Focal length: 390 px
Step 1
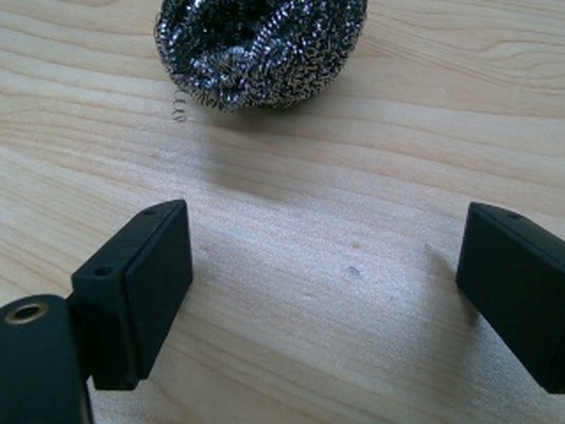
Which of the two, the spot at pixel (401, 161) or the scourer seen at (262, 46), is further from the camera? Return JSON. {"value": "spot at pixel (401, 161)"}
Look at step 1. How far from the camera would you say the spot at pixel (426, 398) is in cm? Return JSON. {"value_cm": 9.1}
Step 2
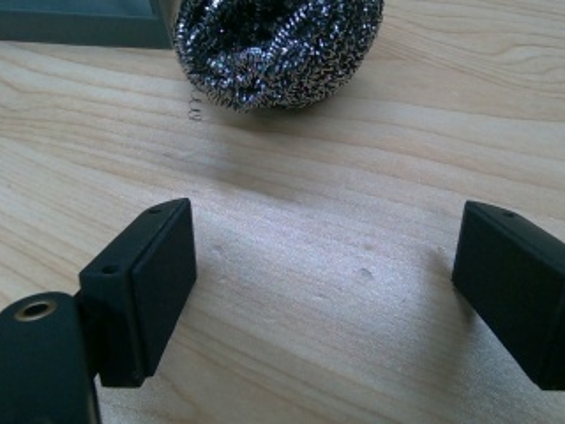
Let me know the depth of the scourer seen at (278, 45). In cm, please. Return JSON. {"value_cm": 9.2}
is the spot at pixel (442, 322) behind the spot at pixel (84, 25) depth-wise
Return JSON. {"value": false}
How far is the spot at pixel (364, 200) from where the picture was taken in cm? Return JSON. {"value_cm": 11.7}
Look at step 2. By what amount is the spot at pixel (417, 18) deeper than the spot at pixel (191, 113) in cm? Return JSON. {"value_cm": 2.2}
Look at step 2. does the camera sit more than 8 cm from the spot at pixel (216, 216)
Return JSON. {"value": true}
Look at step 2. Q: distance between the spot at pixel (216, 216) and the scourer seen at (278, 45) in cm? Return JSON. {"value_cm": 5.1}
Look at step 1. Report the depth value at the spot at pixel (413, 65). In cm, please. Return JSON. {"value_cm": 14.2}
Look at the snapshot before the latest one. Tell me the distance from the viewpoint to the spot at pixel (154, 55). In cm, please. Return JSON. {"value_cm": 14.6}
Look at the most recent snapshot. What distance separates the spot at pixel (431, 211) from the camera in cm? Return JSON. {"value_cm": 11.5}
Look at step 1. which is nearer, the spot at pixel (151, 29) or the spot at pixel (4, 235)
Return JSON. {"value": "spot at pixel (4, 235)"}
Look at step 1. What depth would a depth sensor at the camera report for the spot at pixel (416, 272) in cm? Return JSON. {"value_cm": 10.6}
